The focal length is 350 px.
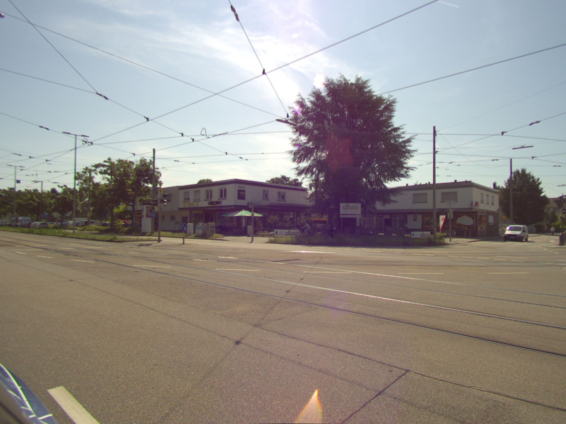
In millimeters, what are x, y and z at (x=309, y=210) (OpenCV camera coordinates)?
(3617, -258, 47892)

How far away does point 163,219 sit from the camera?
62637mm

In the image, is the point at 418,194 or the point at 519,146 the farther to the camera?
the point at 418,194

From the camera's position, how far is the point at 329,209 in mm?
43035

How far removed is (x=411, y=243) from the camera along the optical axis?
29.8m

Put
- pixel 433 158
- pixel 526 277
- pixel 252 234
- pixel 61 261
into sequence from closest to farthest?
pixel 526 277 < pixel 61 261 < pixel 252 234 < pixel 433 158

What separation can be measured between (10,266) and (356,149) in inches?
1216

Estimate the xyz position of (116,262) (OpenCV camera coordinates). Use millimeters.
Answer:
(-6536, 1944, 14211)

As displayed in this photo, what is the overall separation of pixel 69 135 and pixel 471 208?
4749 cm

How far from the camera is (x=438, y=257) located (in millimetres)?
17235

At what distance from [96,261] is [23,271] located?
3907 millimetres

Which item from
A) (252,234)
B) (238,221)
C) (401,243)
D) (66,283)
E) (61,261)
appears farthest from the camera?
(238,221)

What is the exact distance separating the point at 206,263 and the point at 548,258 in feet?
54.0

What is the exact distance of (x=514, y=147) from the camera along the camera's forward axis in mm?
30833

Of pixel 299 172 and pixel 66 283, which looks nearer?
pixel 66 283

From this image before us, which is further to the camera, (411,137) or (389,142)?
(389,142)

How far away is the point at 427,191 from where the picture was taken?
1937 inches

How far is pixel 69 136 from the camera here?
36474 mm

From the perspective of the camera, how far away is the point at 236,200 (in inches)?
1779

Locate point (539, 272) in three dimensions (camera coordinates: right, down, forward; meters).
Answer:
(8.27, 1.90, 11.06)

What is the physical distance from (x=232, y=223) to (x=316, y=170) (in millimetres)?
16501

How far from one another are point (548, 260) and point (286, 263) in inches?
482

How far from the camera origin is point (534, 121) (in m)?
12.6
